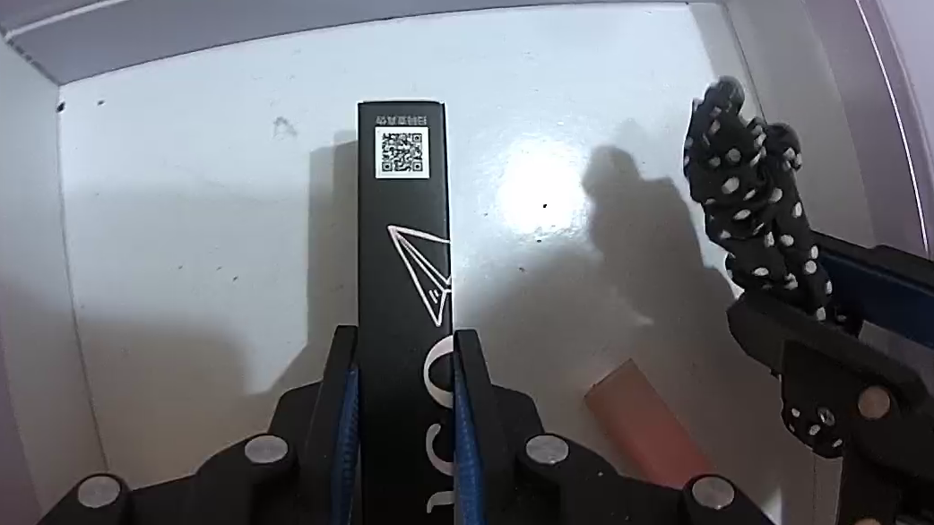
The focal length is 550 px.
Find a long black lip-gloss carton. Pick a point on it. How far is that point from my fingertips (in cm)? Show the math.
Where the fingertips would meet: pixel (398, 343), depth ≈ 13.1 cm
Long black lip-gloss carton: pixel (404, 252), depth ≈ 10.7 cm
Forward = object depth − fingertip depth = 10.7 − 13.1 = -2.4 cm
Right of the fingertips ≈ 0.1 cm
Down from the fingertips ≈ -2.5 cm
Total distance = √(forward² + right² + down²) = √((-2.4)² + 0.1² + (-2.5)²) = 3.5 cm
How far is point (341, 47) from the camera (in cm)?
14.1
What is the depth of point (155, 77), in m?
0.13
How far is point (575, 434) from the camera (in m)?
0.13
